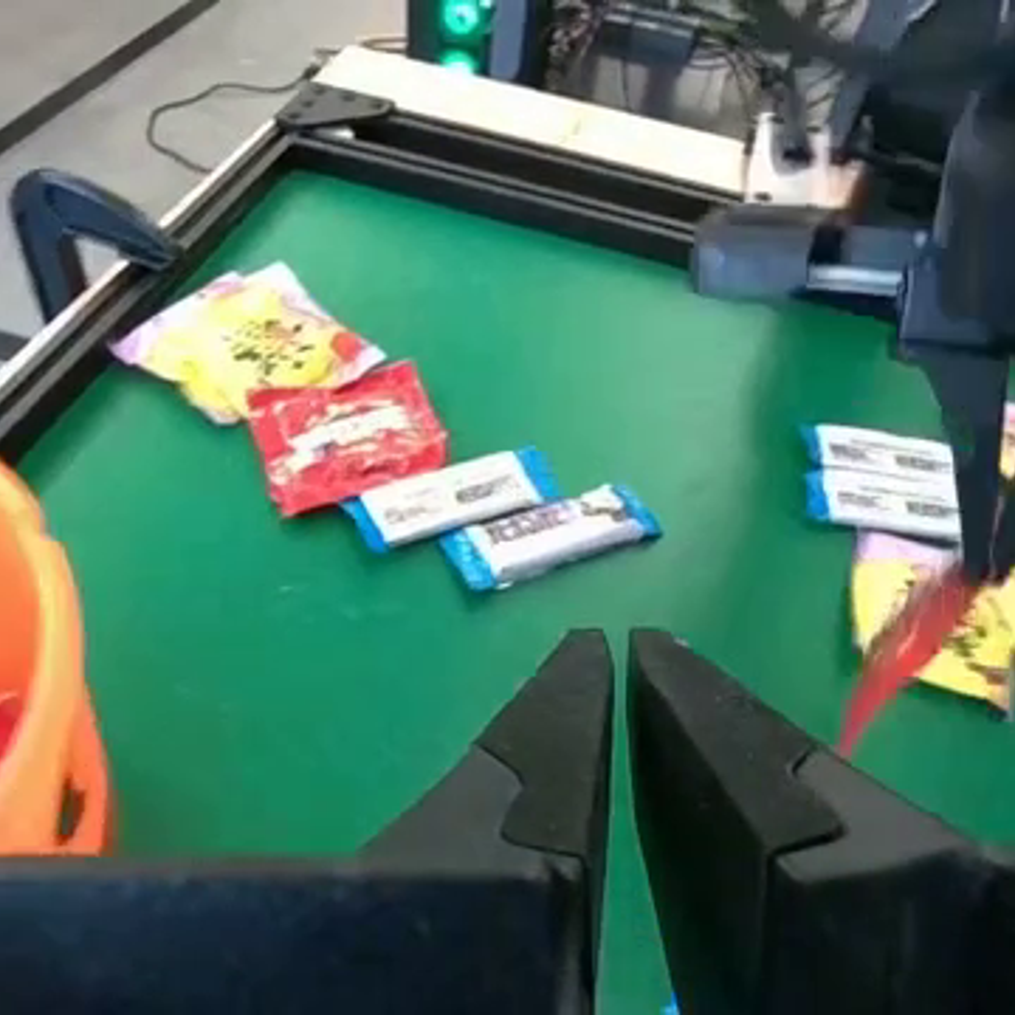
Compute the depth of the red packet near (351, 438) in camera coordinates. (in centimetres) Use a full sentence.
The red packet near (351, 438) sits 40.7 cm from the camera.
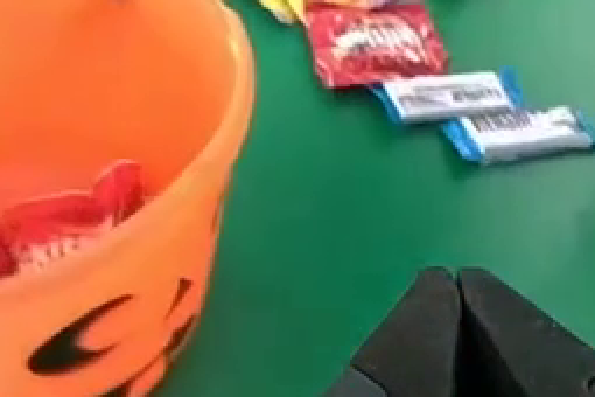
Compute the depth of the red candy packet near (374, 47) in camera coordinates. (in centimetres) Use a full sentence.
The red candy packet near (374, 47) sits 44.3 cm from the camera.
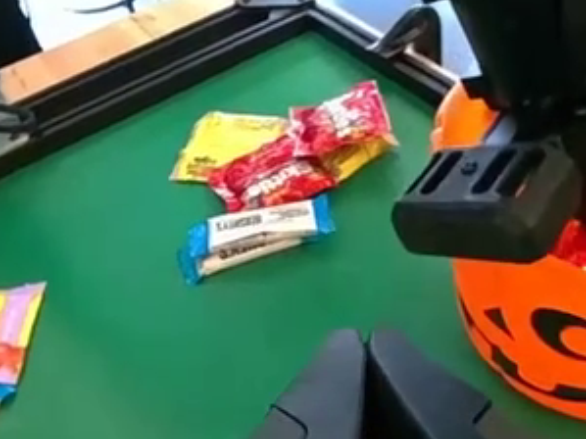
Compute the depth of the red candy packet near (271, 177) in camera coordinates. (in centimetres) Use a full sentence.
The red candy packet near (271, 177) sits 45.8 cm from the camera.
